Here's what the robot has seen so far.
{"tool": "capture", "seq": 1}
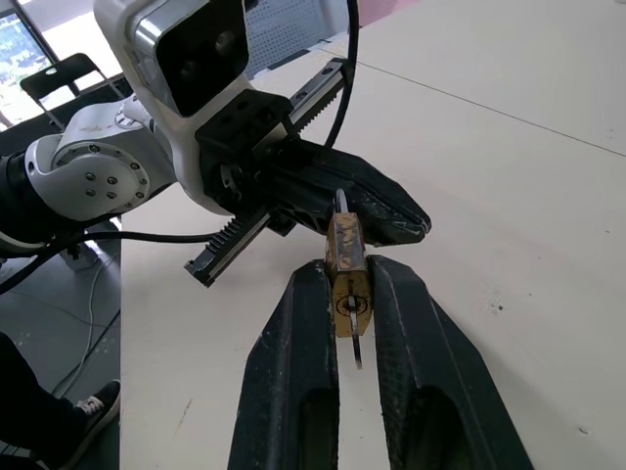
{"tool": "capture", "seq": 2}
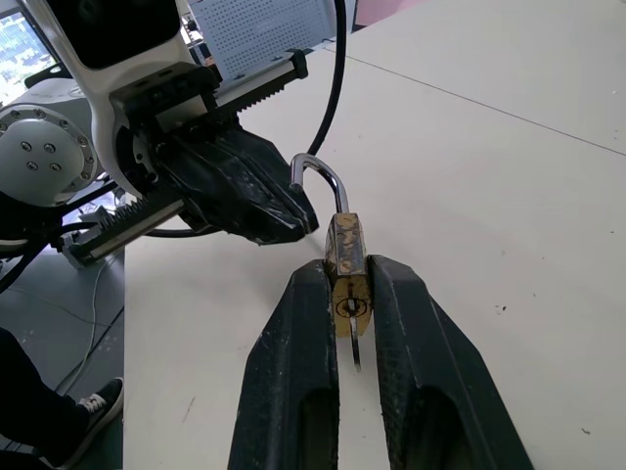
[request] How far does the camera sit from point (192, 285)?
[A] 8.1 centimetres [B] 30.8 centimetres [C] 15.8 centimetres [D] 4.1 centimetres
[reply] [B]
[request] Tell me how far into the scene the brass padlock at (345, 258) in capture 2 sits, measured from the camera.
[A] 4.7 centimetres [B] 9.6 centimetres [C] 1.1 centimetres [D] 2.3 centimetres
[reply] [B]
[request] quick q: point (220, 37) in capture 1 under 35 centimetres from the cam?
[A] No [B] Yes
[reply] [B]
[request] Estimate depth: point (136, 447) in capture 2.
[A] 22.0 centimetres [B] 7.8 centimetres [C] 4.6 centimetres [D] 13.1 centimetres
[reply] [A]
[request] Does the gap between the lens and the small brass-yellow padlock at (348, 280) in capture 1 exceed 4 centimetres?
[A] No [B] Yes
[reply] [B]
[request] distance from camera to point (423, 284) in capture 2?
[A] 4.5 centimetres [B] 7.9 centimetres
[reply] [B]
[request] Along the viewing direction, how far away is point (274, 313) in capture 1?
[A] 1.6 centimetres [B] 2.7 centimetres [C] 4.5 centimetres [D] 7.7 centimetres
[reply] [D]
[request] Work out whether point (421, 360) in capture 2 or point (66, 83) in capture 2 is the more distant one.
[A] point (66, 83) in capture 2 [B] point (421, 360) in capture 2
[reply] [A]
